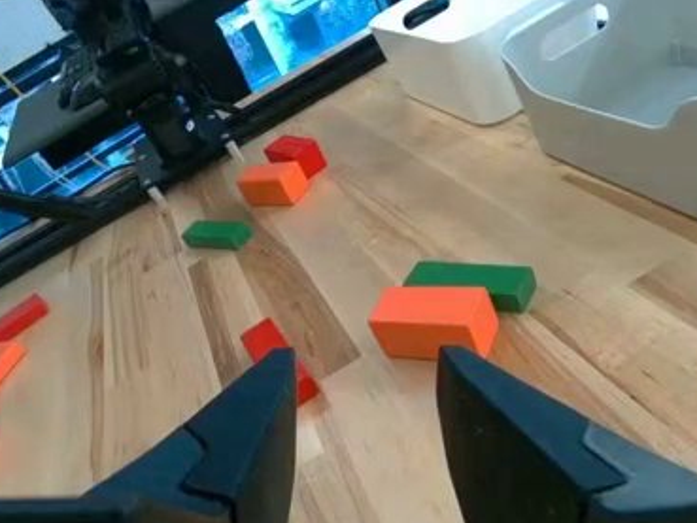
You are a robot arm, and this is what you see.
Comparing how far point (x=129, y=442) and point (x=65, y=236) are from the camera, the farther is point (x=65, y=236).
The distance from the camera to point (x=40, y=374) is 0.511 meters.
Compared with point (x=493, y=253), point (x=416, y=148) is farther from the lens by 0.161 meters.
